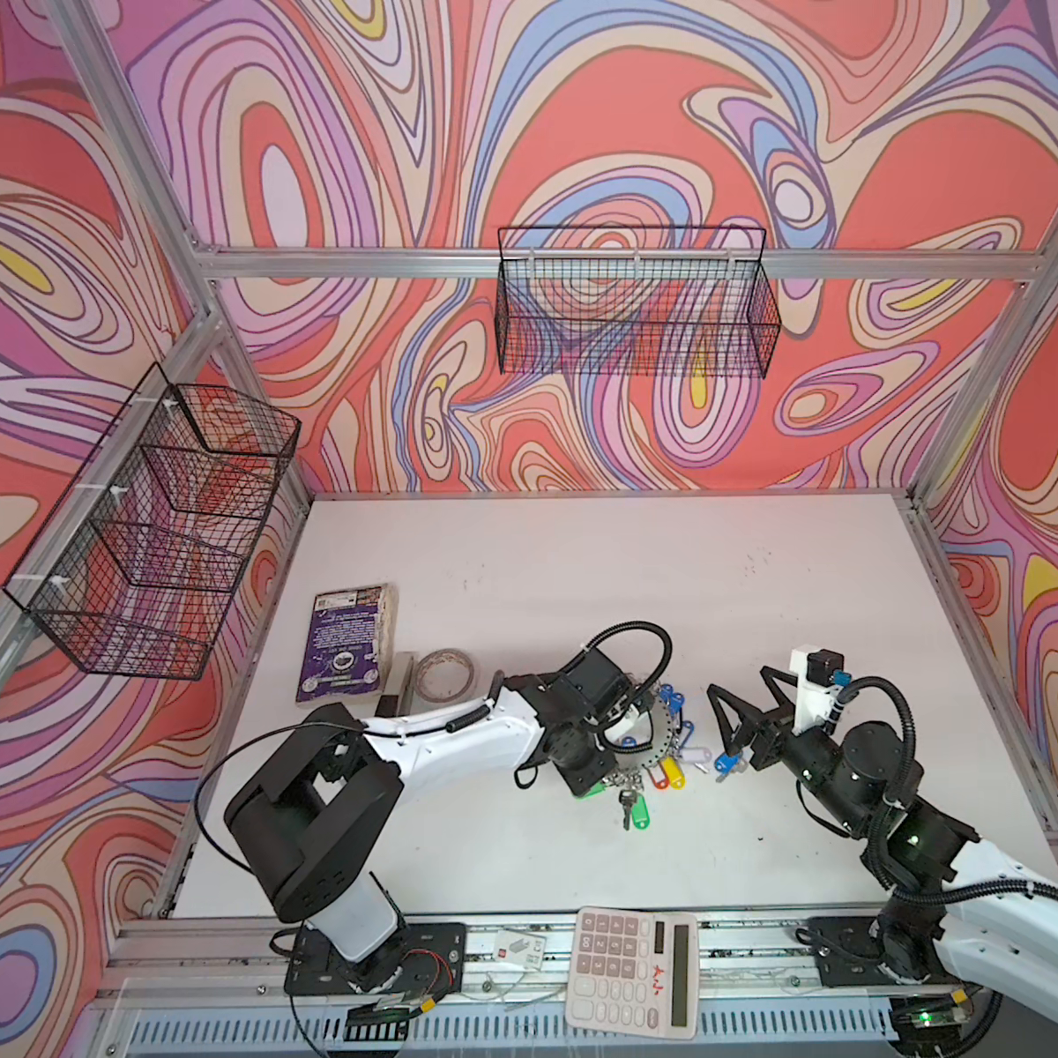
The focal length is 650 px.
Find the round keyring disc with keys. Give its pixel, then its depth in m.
(666, 763), 0.897 m
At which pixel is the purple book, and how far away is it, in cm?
(347, 655), 97.6 cm
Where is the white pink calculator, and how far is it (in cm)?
(629, 972), 72.0 cm
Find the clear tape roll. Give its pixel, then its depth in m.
(445, 655), 0.994 m
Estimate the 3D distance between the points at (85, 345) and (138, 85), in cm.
32.1
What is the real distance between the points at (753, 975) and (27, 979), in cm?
75.5
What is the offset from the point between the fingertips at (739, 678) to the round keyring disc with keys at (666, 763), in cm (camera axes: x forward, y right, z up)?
11.6, -7.3, -13.9
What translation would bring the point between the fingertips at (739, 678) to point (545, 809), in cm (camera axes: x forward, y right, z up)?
7.7, -24.0, -18.9
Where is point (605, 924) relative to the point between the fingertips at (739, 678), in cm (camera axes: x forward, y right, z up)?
-2.4, -16.3, -28.4
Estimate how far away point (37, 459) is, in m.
0.667
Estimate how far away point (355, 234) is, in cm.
90.9
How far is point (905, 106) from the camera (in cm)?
81.2
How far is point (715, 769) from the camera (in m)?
0.898
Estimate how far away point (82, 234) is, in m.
0.735
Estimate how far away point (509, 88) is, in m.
0.792
